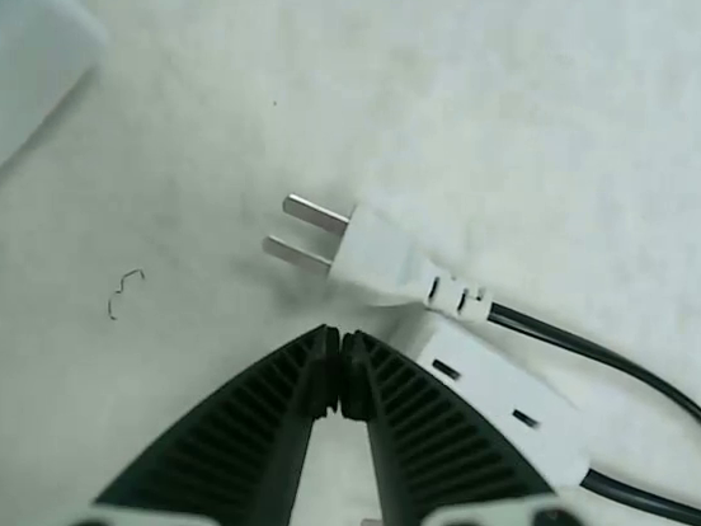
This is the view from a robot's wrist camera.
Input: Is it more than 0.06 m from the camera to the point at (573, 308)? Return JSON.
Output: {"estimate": true}
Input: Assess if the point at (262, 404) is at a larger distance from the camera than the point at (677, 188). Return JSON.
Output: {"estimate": false}
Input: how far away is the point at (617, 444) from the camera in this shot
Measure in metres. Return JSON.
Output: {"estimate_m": 0.150}
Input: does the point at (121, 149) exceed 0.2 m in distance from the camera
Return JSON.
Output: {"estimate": false}
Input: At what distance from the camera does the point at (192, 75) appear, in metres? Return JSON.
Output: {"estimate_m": 0.144}
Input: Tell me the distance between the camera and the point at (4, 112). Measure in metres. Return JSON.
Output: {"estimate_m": 0.132}
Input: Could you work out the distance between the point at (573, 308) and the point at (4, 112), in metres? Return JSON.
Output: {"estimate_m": 0.144}
